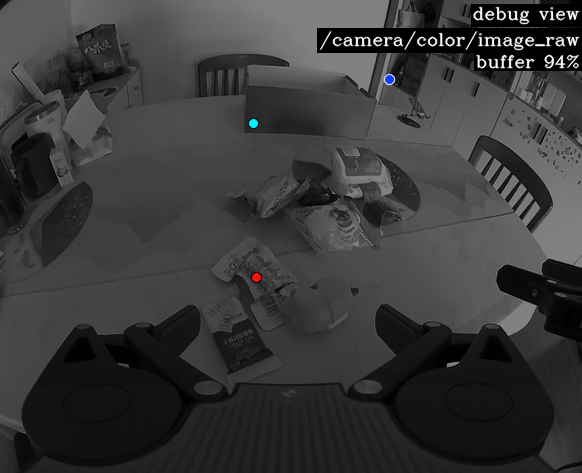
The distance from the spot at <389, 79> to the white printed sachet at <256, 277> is 339.7 cm.
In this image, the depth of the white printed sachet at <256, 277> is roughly 28.8 cm.
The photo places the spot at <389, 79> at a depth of 271.8 cm.
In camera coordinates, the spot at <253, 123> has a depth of 52.5 cm.
